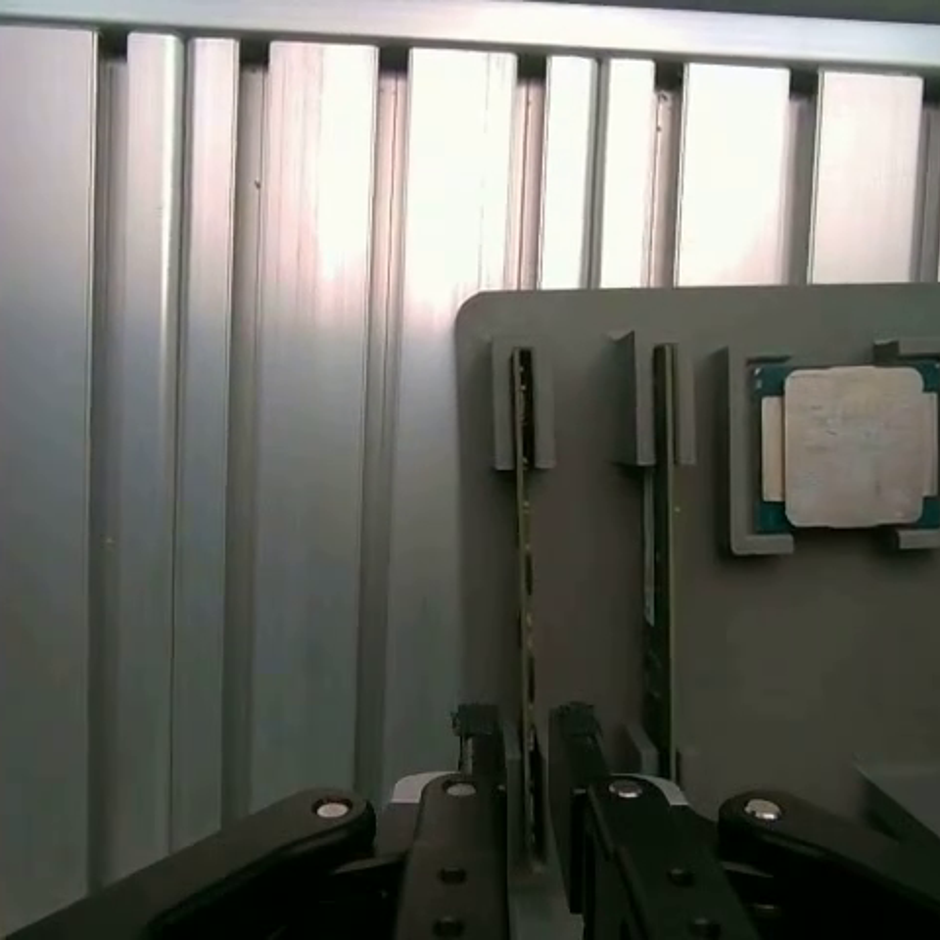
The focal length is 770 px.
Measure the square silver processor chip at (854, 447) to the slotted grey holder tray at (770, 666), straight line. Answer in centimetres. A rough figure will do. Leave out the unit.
7
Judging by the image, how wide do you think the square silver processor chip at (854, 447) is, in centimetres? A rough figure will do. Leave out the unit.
4
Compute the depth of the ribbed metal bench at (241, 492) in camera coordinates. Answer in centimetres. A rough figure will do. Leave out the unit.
23
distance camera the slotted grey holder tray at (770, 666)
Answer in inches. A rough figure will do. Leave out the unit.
9
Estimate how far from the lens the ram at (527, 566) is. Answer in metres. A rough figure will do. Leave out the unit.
0.21
